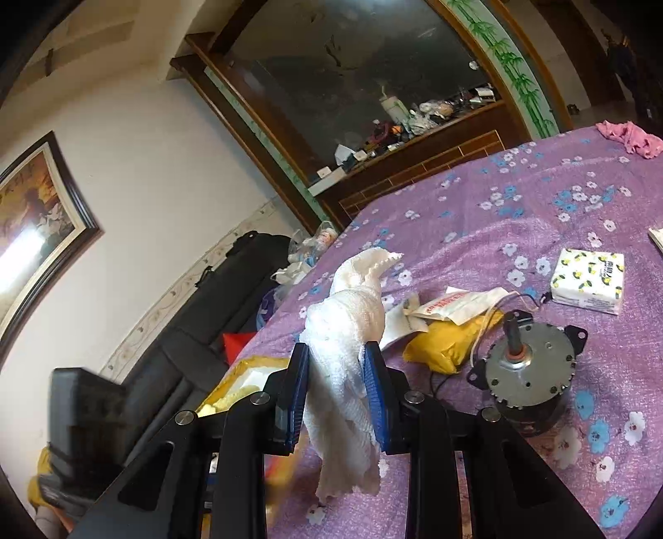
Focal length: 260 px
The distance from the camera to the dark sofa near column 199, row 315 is 1.172 m.
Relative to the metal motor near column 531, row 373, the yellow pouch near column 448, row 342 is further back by 0.082 m.
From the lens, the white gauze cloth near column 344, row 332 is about 0.118 m away.
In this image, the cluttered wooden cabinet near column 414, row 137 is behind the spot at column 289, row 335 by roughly 0.563 m.
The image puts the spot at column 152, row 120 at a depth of 1.178 m.
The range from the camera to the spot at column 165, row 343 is 1.021 m.
